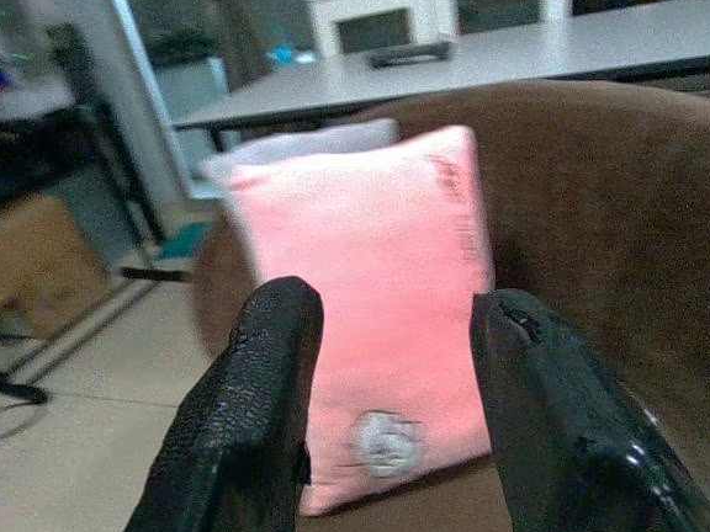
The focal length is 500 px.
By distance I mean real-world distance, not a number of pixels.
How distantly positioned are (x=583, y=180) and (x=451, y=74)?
1.343 ft

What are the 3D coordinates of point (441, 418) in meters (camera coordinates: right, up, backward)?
(0.094, -0.165, -0.545)

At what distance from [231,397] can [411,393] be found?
0.493m

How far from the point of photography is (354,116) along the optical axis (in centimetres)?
86.8

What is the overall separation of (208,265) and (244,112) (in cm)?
41.0

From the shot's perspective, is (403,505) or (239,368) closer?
(239,368)

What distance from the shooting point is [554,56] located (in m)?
0.945

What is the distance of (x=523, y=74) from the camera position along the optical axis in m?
0.865

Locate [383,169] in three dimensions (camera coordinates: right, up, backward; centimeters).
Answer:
(3.1, 10.4, -54.8)

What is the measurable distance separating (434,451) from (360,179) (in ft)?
1.007

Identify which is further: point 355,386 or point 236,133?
point 236,133

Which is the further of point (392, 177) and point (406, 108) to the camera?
point (406, 108)

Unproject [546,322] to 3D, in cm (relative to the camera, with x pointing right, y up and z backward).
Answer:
(3.0, -0.9, -7.9)

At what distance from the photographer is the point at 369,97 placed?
930 millimetres

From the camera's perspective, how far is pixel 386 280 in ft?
1.723

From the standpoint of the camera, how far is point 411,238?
20.97 inches

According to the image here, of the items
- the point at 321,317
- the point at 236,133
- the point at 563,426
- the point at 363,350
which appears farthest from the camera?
the point at 236,133

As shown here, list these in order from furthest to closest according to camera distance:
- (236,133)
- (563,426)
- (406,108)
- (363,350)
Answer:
(236,133) → (406,108) → (363,350) → (563,426)

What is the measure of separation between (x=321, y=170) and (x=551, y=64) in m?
0.581

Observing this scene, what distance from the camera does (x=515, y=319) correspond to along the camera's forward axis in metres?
0.080

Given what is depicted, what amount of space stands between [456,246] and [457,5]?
108.6 cm

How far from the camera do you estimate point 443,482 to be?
58.3cm

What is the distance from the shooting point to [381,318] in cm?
52.5
